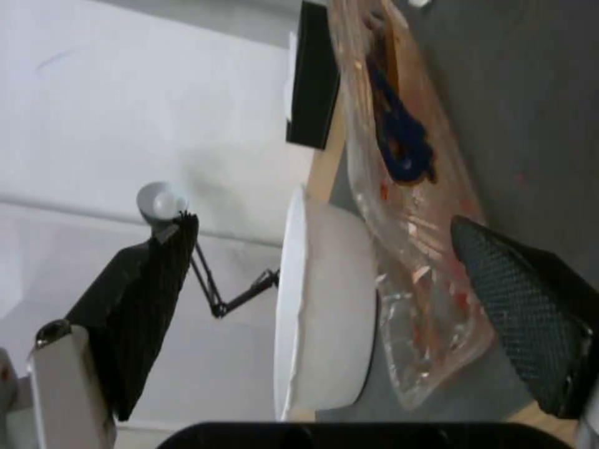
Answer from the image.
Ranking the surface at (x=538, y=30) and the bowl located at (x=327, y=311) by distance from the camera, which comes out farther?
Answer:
The bowl located at (x=327, y=311) is further.
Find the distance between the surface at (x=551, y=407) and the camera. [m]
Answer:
It's about 0.074 m away.
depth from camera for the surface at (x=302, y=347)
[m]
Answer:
I'd estimate 0.302 m.
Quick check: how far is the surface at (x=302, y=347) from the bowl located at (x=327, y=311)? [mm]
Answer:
Estimated: 36 mm.
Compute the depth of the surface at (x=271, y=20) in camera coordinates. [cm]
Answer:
80.9 cm or so.
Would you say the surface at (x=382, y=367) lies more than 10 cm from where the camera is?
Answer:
yes
